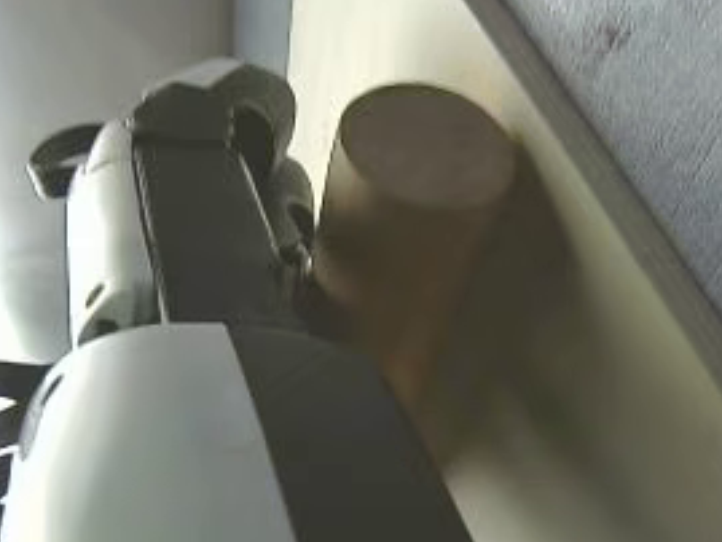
pixel column 226, row 277 vs pixel column 615, row 116 nearer camera - Pixel column 226, row 277.
pixel column 165, row 500 vs pixel column 100, row 224 nearer camera - Pixel column 165, row 500.
pixel column 111, row 38 vs pixel column 250, row 89 nearer camera - Pixel column 250, row 89.
range to pixel column 296, row 438 - 2.7 inches.
